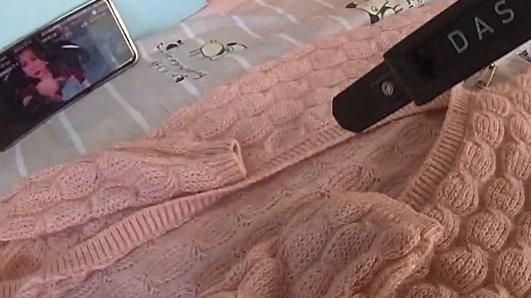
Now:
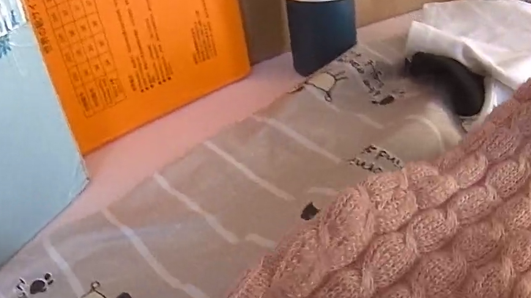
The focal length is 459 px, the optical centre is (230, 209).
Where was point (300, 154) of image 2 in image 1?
out of view
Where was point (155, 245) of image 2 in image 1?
[254, 25]
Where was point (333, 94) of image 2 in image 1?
out of view
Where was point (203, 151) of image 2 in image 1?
out of view
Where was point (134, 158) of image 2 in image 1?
out of view
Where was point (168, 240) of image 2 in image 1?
[262, 23]
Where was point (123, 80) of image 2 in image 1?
out of view
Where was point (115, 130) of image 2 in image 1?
out of view
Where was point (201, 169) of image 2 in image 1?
out of view
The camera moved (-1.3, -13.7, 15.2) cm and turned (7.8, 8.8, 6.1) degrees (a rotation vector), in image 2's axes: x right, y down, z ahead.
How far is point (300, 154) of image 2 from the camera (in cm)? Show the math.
In image 1: out of view, so can't triangulate
Estimated depth ≈ 31.5 cm
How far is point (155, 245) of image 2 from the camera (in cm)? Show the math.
In image 1: (254, 25)
Lens distortion: too large to triangulate
Estimated depth ≈ 27.1 cm
